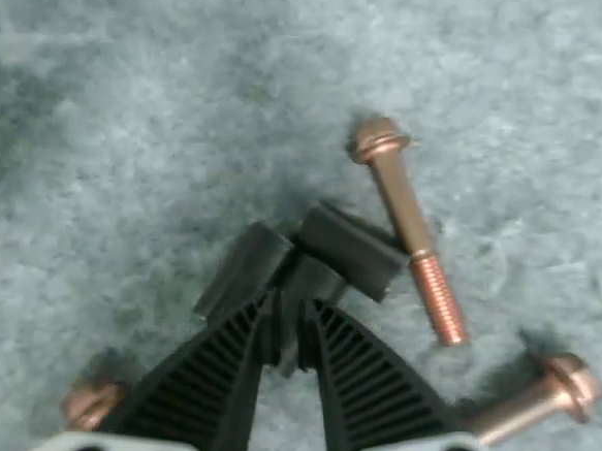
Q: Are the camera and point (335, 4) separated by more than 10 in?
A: Nope.
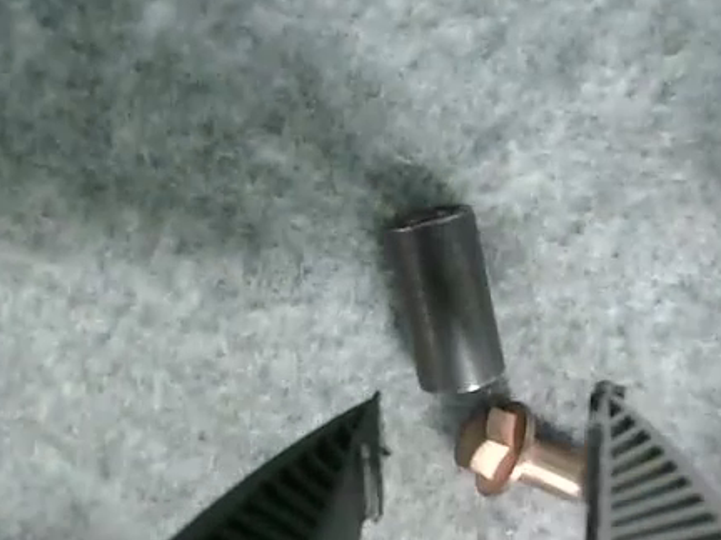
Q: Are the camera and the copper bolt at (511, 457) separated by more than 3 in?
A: Yep.
